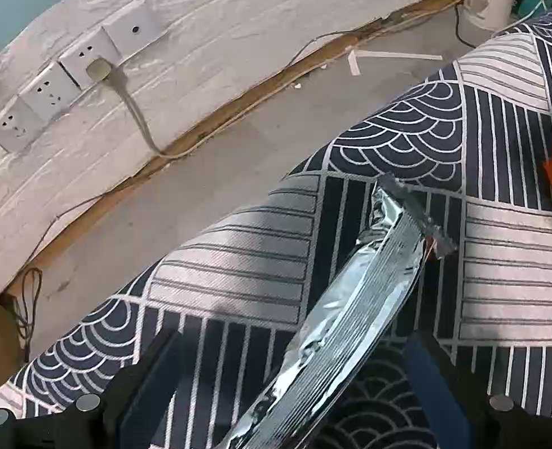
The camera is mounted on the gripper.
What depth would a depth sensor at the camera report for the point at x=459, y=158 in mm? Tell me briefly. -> Maybe 159 millimetres.
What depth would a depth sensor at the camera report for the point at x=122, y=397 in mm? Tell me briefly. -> Maybe 73 millimetres.
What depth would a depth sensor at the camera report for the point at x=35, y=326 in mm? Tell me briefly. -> Maybe 618 millimetres.
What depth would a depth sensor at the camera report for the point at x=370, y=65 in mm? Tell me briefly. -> Maybe 707 millimetres.
